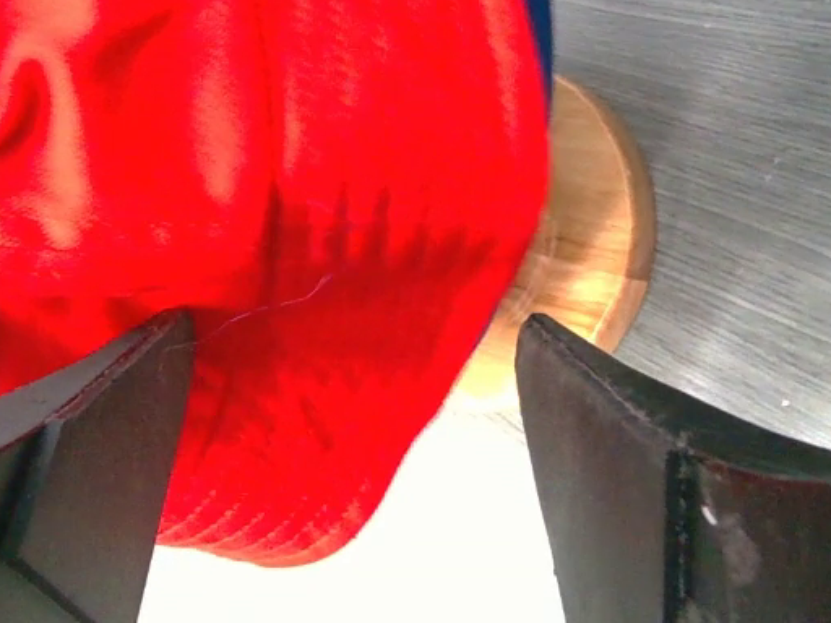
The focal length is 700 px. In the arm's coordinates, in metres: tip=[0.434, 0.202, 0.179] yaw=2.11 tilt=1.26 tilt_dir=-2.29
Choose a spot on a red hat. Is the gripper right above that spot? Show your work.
Red hat: pixel (106, 83)
Where the gripper would land: (372, 330)
Offset right in the image ≈ -0.013 m
Offset up in the image ≈ 0.041 m
Image right, in the arm's axes = (cos(yaw), sin(yaw)) = (cos(2.11), sin(2.11)) = (-0.513, 0.858)
Image up, in the arm's axes = (-sin(yaw), cos(yaw)) = (-0.858, -0.513)
Move = offset right × image right + offset up × image up = -0.013 × (-0.513, 0.858) + 0.041 × (-0.858, -0.513) = (-0.029, -0.032) m
Goal = tip + move = (0.434, 0.202) + (-0.029, -0.032) = (0.405, 0.170) m
Distance to move = √((-0.029)² + (-0.032)²) = 0.043 m
Lined up (within 0.02 m)? 0.043 ≥ 0.02, so no
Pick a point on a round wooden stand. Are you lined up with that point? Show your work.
Round wooden stand: pixel (588, 262)
Where the gripper would land: (372, 330)
Offset right in the image ≈ -0.015 m (measured in the arm's xy plane; from this camera angle, the point appears right of the landing spot)
Offset up in the image ≈ 0.041 m
Image right, in the arm's axes = (cos(yaw), sin(yaw)) = (cos(2.11), sin(2.11)) = (-0.513, 0.858)
Image up, in the arm's axes = (-sin(yaw), cos(yaw)) = (-0.858, -0.513)
Move = offset right × image right + offset up × image up = -0.015 × (-0.513, 0.858) + 0.041 × (-0.858, -0.513) = (-0.027, -0.034) m
Goal = tip + move = (0.434, 0.202) + (-0.027, -0.034) = (0.407, 0.168) m
Distance to move = √((-0.027)² + (-0.034)²) = 0.043 m
Lined up (within 0.02 m)? 0.043 ≥ 0.02, so no
